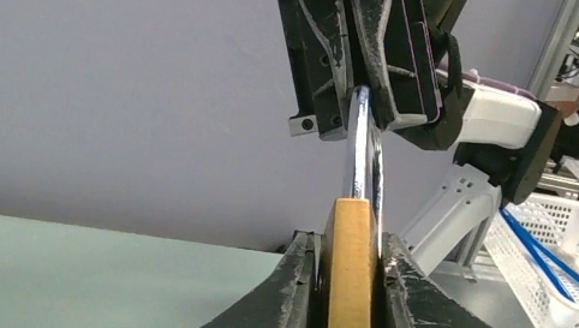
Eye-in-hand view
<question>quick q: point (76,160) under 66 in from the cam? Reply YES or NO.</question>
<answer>YES.</answer>
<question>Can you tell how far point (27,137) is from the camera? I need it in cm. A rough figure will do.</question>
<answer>Around 79 cm.</answer>
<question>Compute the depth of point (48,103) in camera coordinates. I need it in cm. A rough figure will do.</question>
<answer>Around 77 cm.</answer>
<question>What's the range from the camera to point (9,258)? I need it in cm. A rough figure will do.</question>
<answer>Around 71 cm.</answer>
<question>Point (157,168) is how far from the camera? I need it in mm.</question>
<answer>Around 813 mm.</answer>
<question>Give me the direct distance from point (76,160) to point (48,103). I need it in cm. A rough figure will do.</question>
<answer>Around 9 cm.</answer>
